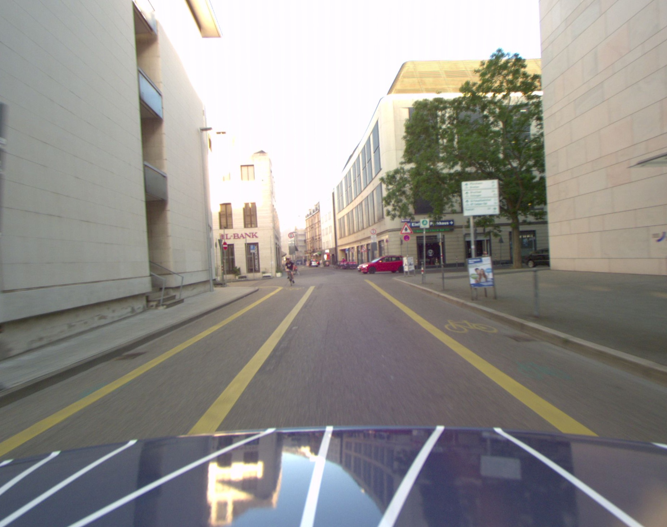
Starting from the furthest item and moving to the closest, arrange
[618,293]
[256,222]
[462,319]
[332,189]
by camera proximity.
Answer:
1. [332,189]
2. [256,222]
3. [618,293]
4. [462,319]

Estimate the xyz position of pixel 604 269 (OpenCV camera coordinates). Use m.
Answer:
(11.00, 0.26, 13.48)

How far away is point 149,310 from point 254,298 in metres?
4.87

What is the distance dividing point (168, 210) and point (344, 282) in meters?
11.5

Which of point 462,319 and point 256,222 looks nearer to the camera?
point 462,319

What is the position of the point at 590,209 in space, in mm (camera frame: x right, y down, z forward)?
(10872, -2273, 14044)

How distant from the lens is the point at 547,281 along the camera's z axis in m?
13.2

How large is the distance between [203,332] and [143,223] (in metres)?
4.82

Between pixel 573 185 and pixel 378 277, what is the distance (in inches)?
487

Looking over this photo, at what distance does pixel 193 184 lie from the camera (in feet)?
51.7

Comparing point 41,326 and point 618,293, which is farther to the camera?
point 618,293

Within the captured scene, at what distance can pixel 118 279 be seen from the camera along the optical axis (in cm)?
916

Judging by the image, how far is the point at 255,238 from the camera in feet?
106

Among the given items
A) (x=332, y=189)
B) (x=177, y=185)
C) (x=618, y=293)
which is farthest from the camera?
(x=332, y=189)

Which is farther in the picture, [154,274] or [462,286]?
[462,286]

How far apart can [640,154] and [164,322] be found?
665 inches

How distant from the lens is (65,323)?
7.27 metres

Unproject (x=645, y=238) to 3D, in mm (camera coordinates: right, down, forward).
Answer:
(10945, -879, 11649)

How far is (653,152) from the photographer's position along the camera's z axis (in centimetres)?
1122

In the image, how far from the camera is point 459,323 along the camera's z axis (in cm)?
828

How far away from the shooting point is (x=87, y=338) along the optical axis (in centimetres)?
783

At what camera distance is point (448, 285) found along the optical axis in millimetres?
14938

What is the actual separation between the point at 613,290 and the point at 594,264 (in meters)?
4.97
